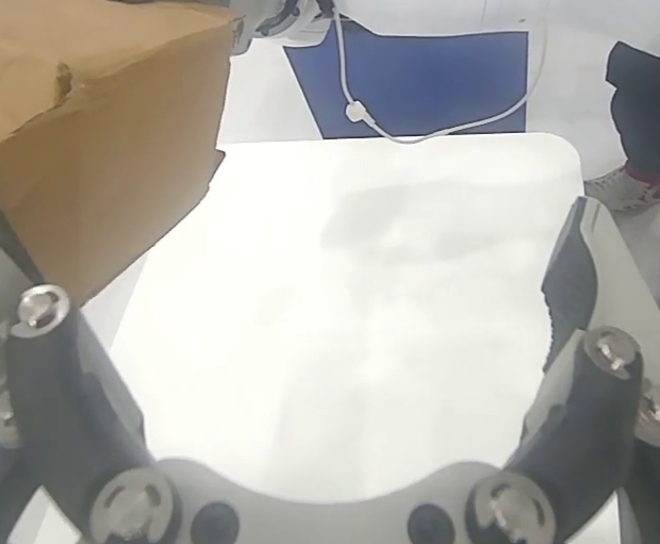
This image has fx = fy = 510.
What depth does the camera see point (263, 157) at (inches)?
Approximately 31.1 inches.

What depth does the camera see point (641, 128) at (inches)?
Approximately 35.0 inches.

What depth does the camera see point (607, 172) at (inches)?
Approximately 53.5 inches.

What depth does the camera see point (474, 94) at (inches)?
Approximately 31.4 inches.

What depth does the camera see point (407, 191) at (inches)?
Approximately 27.1 inches.

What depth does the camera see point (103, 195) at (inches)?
Approximately 6.3 inches.

